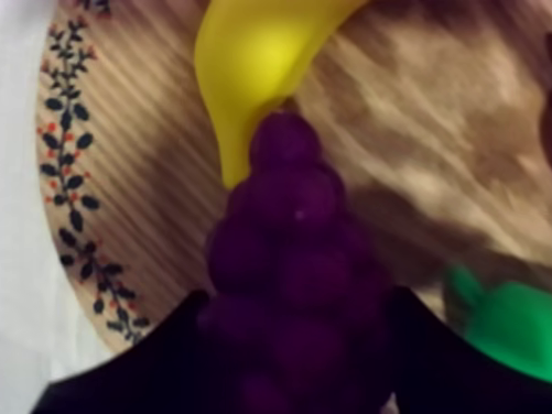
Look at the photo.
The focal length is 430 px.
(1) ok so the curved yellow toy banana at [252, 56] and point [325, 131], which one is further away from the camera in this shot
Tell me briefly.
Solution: Looks like point [325, 131].
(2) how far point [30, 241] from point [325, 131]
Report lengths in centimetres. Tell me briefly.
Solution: Around 13.1cm, point to point.
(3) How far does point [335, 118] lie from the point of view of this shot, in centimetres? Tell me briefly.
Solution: 12.8cm.
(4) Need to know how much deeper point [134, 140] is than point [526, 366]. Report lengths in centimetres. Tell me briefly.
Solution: by 2.9cm
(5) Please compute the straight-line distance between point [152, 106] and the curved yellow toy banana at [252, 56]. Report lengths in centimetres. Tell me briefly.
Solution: 4.6cm
